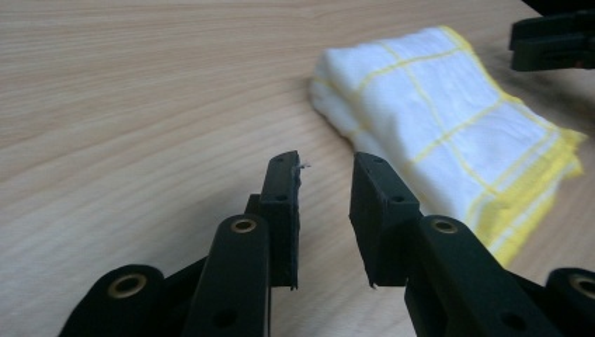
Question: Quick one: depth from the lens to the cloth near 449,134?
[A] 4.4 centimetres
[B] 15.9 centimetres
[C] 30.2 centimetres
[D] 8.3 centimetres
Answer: [B] 15.9 centimetres

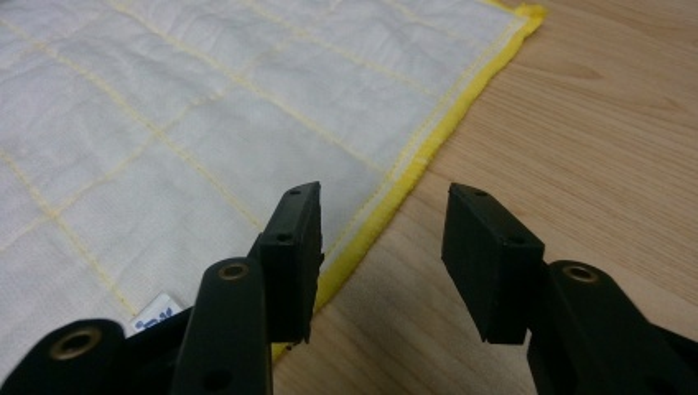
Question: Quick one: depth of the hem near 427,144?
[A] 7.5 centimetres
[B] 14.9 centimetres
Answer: [B] 14.9 centimetres

